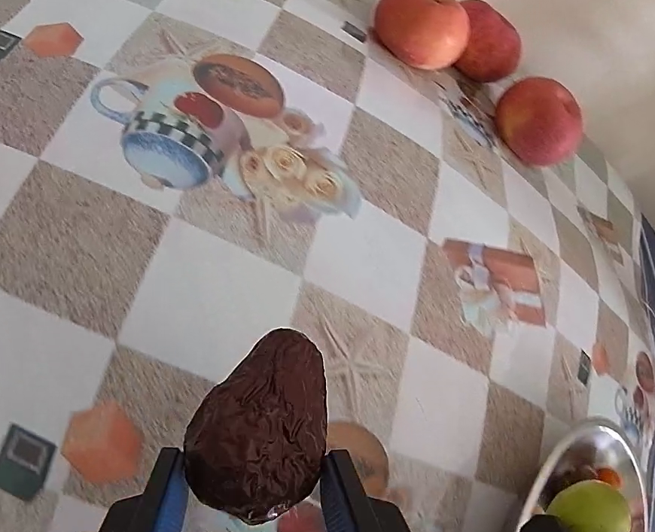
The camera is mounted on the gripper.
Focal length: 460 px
<question>Is the spot at (299, 211) out past 30 centimeters from the camera? True or false?</question>
<answer>False</answer>
<question>checking depth order, the spot at (377, 527) or the spot at (400, 402) nearer the camera?</question>
<answer>The spot at (377, 527)</answer>
<question>Find which of the spot at (417, 308) and the spot at (99, 425) lies farther from the camera.</question>
<answer>The spot at (417, 308)</answer>
